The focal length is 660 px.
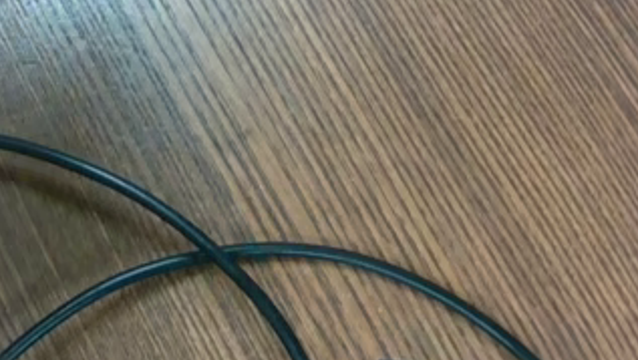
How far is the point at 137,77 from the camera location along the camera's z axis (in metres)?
0.16

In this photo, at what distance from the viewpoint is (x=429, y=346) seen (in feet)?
0.54

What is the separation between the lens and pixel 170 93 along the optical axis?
161 millimetres

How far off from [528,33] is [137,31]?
0.334ft

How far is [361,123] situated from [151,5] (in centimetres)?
6.2

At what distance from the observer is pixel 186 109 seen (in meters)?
0.16

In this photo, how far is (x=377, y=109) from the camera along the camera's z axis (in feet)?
0.56

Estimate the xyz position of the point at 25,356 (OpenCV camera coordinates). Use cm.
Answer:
(-7.0, 4.2, 14.7)

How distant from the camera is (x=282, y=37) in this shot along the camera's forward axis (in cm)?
16.8

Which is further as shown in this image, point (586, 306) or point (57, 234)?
point (586, 306)

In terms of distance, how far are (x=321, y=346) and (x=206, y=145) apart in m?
0.06

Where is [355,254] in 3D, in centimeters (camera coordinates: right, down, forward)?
(0.8, 1.8, 16.3)

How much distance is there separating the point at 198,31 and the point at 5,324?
0.286ft

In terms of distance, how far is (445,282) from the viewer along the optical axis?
6.63 inches

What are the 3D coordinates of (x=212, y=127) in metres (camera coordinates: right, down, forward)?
(-0.027, -0.013, 0.162)

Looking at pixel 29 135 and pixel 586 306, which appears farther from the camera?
pixel 586 306

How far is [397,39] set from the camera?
0.17 meters

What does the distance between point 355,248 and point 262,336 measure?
0.03 m

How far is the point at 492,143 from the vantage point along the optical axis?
175 mm

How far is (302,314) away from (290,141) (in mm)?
42
